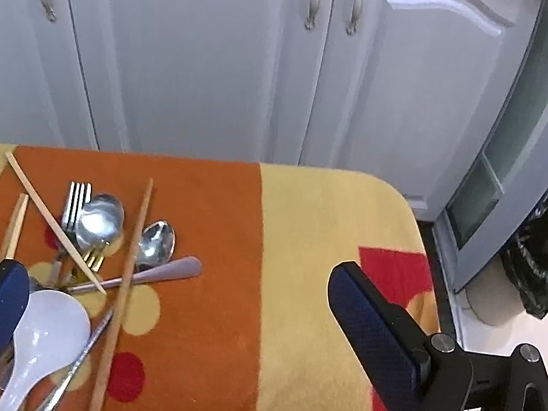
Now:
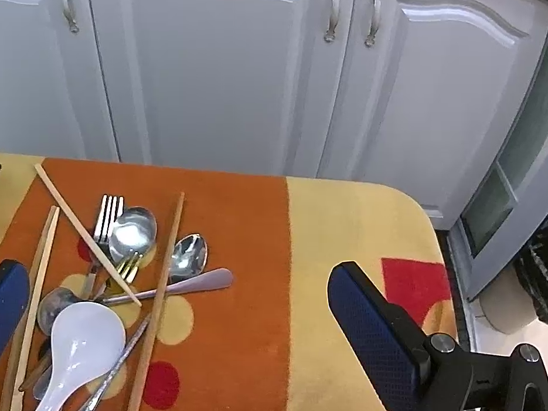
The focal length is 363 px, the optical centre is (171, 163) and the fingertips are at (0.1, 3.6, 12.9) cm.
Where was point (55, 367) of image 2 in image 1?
[18, 357]
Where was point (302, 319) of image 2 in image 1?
[273, 310]
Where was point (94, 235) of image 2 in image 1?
[61, 222]
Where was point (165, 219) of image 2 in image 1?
[133, 206]
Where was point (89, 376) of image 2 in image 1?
[53, 366]
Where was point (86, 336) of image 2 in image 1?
[49, 326]
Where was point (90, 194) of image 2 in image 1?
[59, 181]
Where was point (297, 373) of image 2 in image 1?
[267, 366]
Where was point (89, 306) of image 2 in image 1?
[53, 295]
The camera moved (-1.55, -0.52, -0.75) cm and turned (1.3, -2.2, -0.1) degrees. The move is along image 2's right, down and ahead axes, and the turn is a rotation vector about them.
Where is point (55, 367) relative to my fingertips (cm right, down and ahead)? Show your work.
Match in image 1: (18, 357)
Lens distortion: too large to triangulate
Depth by eye ≈ 20.3 cm
Right of the camera ≈ -7.7 cm
Down from the camera ≈ 13.5 cm
Offset = (right, down, depth) − fingertips = (-7.7, 13.5, 20.3) − (0.1, 3.6, 12.9) = (-7.8, 9.9, 7.4) cm
Would the fingertips close on that exact spot? no
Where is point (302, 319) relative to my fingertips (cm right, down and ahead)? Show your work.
Match in image 1: (273, 310)
Lens distortion: too large to triangulate
Depth by eye ≈ 24.2 cm
Right of the camera ≈ 9.8 cm
Down from the camera ≈ 11.7 cm
Offset = (right, down, depth) − fingertips = (9.8, 11.7, 24.2) − (0.1, 3.6, 12.9) = (9.7, 8.1, 11.3) cm
Would the fingertips close on that exact spot? no
